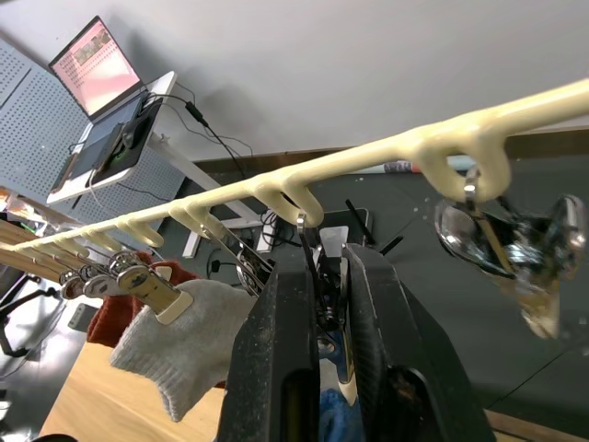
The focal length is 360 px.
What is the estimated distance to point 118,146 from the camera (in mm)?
1029

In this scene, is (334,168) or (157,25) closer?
(334,168)

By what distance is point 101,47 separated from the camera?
1100 mm

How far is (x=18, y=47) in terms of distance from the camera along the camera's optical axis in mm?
1422

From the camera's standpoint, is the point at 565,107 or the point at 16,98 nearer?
the point at 565,107

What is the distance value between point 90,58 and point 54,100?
49.8cm

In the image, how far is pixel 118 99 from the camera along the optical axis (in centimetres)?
119.0

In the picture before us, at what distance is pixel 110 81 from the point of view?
1.162 m

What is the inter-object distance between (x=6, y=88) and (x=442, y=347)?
5.994ft

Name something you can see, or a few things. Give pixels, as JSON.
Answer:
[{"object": "metal clip", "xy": [318, 276]}]

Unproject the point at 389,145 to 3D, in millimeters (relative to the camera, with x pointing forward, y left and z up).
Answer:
(79, -21, 16)

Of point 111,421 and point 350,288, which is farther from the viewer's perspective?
point 111,421

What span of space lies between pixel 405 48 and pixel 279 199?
0.887 metres

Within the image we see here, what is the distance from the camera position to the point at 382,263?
0.084m

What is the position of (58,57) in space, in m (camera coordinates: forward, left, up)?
(1.201, 0.803, 0.544)

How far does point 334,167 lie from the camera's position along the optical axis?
86mm

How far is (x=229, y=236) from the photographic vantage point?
10.8 centimetres
